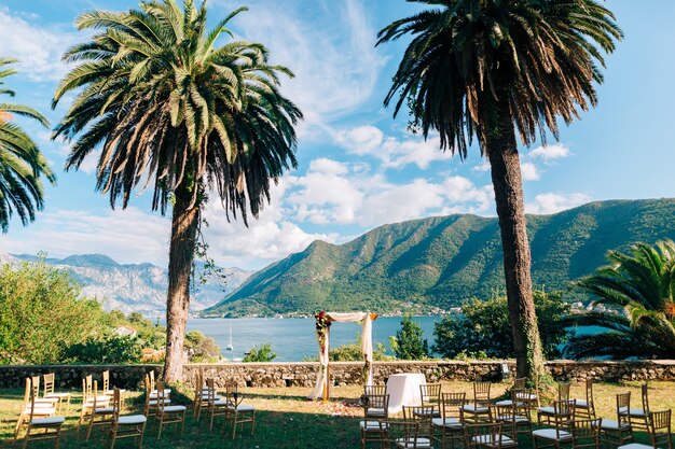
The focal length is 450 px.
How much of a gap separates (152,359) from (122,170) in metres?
9.94

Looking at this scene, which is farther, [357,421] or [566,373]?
[566,373]

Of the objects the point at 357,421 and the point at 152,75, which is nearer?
the point at 357,421

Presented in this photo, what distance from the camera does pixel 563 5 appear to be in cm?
1220

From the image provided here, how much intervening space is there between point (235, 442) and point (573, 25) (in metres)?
13.5

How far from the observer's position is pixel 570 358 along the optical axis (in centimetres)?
1792

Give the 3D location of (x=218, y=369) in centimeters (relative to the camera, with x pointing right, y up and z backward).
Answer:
(-436, -533, -1642)

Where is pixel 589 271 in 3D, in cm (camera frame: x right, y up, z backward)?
(3918, -738, -6981)

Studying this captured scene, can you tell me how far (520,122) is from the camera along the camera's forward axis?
13.0 m

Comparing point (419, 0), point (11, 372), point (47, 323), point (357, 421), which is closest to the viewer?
point (357, 421)

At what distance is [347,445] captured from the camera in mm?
8555

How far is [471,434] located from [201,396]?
6208 millimetres

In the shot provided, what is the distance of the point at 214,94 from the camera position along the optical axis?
44.2ft

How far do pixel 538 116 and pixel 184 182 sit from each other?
431 inches

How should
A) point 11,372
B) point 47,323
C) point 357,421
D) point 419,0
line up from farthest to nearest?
point 47,323 > point 11,372 > point 419,0 > point 357,421

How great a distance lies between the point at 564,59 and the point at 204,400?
13.1 meters

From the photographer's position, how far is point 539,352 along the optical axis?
11.9 metres

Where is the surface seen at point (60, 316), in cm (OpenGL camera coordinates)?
(-1321, -438, -2142)

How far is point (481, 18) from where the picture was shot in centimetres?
1168

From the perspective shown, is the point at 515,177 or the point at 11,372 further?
the point at 11,372

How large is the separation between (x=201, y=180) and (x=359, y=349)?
12.1m

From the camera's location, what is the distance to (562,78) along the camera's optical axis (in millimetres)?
11914

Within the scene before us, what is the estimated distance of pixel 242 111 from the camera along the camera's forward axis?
14.3 meters
